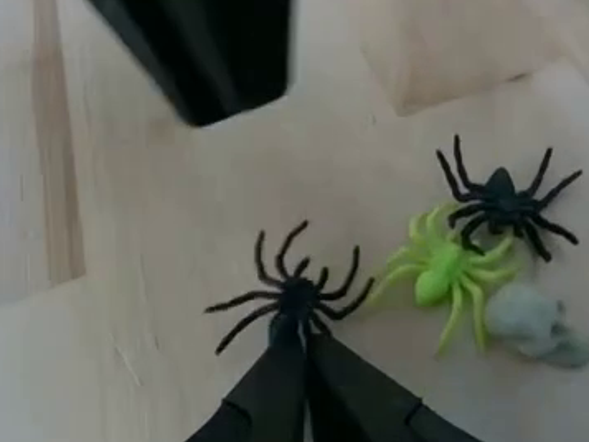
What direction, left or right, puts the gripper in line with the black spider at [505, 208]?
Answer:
From what I can see, right.
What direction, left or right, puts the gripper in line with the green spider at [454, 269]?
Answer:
From what I can see, right.
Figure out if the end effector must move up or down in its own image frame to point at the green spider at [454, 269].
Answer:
Go up.
